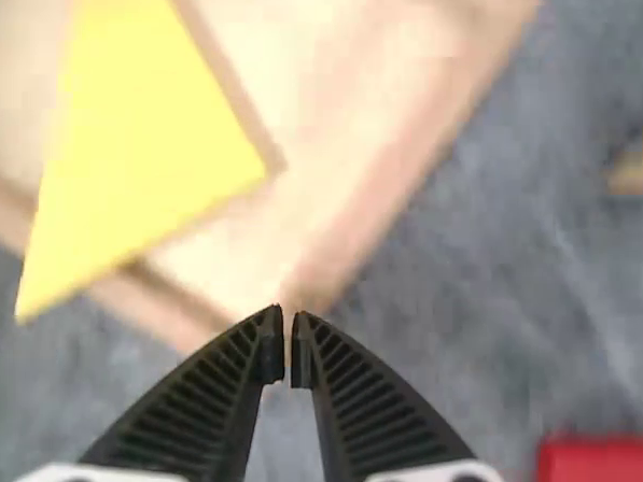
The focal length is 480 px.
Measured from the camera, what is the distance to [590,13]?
0.12m

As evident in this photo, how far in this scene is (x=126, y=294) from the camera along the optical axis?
0.419ft

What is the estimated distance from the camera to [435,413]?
0.09 metres

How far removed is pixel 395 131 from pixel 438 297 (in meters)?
0.05

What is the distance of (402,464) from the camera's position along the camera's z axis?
3.04 inches

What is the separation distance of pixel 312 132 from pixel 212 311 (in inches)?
2.22

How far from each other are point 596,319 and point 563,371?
0.061ft

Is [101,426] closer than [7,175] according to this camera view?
No

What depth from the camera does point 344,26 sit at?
0.397 feet

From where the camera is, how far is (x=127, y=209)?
0.13m

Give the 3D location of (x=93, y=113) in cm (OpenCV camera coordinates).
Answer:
(-5.7, -3.2, 12.2)

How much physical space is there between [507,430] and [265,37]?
13.4 cm

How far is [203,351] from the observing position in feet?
0.33

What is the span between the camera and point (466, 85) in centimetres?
11.8

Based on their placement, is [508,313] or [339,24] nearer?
[339,24]

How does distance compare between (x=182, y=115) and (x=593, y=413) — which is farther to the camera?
(x=593, y=413)

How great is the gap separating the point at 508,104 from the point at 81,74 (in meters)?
0.11

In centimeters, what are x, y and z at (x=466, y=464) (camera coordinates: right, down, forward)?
(2.3, 3.5, 7.5)

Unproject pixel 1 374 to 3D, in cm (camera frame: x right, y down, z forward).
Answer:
(-9.3, 3.9, 14.2)

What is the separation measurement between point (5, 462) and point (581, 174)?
0.19m

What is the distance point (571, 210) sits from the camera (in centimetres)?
13.5
